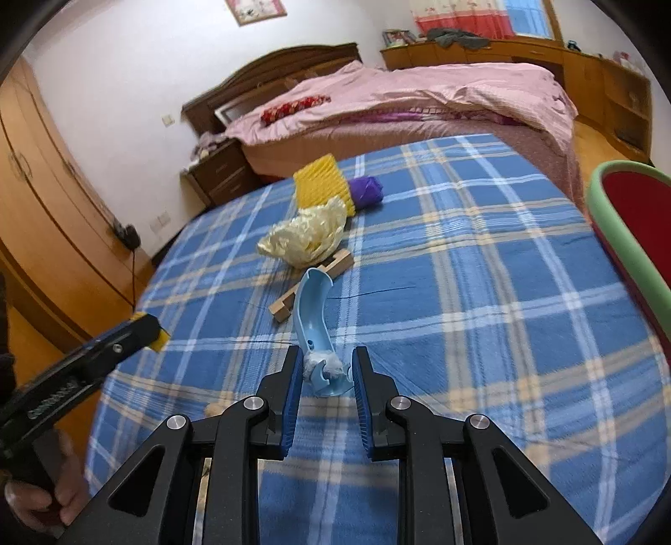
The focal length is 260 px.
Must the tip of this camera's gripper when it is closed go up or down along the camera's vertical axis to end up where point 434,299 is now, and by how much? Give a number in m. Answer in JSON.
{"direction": "up", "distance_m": 0.029}

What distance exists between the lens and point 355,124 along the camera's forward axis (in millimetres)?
873

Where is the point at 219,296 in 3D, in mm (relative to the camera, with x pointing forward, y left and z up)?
(242, 110, -9)

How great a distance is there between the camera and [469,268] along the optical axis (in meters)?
0.155

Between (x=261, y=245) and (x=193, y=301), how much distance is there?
11.8 cm

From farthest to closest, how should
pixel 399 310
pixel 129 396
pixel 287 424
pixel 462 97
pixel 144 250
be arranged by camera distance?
pixel 144 250
pixel 462 97
pixel 129 396
pixel 399 310
pixel 287 424

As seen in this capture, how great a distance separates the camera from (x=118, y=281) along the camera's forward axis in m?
0.796

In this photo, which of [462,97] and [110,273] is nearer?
[462,97]

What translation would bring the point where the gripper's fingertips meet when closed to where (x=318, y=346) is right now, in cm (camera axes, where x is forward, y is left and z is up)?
(0.2, 0.7, 0.6)

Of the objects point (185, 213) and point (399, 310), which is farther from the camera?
point (185, 213)

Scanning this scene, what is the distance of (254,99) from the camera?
5.453 ft

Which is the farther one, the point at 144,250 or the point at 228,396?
the point at 144,250

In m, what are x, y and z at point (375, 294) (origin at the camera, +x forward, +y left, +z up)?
(0.172, -0.031, -0.005)

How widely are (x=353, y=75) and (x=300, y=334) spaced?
100.63 inches

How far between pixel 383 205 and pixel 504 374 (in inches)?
7.25

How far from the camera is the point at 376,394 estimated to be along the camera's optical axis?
0.268 ft

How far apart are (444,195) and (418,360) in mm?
162

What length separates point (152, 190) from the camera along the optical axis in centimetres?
153.1

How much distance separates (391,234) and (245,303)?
5.41 inches

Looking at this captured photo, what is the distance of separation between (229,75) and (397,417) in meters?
2.433

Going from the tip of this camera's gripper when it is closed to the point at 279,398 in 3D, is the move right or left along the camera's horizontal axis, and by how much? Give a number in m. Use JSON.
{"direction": "left", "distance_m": 0.018}

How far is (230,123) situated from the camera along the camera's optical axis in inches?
63.27

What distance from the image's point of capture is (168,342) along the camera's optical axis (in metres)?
0.229

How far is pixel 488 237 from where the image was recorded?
0.539 ft

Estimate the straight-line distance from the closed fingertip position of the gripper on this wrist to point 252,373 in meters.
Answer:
0.070

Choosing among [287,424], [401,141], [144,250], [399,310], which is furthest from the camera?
[144,250]

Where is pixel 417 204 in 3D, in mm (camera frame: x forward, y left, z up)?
(219, -80, 75)
